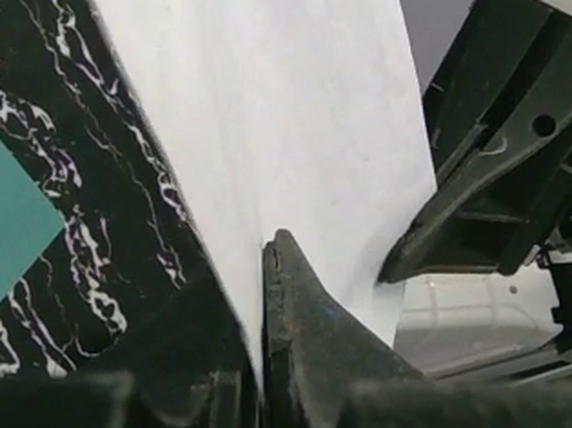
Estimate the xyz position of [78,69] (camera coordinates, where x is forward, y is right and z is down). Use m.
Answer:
(0.714, -0.192, -0.134)

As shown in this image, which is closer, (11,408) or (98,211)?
(11,408)

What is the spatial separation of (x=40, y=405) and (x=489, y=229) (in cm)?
28.0

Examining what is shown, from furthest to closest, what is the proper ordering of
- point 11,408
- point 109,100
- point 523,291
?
point 109,100, point 523,291, point 11,408

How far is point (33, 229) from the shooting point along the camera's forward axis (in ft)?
1.986

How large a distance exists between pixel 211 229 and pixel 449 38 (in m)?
0.719

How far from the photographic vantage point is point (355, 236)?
0.224 m

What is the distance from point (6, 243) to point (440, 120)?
1.301 ft

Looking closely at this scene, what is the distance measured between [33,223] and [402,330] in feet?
0.975

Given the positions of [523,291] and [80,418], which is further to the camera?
[523,291]

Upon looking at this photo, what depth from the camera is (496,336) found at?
0.640 m

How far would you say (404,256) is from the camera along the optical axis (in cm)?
25.5

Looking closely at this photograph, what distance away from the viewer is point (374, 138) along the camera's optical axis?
0.215 meters

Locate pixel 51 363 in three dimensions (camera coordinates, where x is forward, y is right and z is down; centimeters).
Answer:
(57.8, -17.0, 10.8)

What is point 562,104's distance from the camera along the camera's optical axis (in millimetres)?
281

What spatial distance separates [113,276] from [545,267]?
1.167ft

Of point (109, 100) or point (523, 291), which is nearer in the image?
point (523, 291)

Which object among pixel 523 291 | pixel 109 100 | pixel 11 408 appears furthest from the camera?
pixel 109 100

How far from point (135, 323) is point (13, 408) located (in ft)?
2.120

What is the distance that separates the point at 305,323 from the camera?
95 millimetres

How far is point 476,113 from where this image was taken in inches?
11.32

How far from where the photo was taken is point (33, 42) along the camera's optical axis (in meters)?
0.677

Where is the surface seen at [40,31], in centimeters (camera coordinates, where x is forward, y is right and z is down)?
(68.9, -22.0, -16.4)
